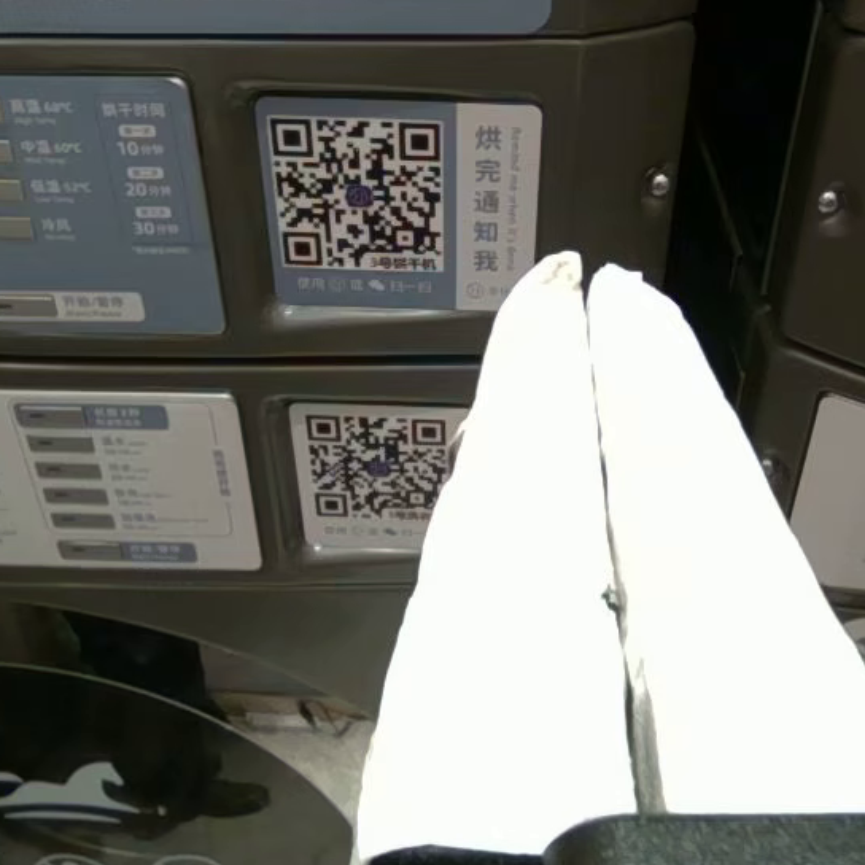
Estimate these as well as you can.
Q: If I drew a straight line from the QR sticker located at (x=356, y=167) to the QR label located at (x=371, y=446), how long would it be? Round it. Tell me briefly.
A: About 5 inches apart.
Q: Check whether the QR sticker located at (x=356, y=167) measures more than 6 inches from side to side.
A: nope
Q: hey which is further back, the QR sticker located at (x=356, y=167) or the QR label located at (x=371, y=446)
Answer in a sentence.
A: It would be the QR label.
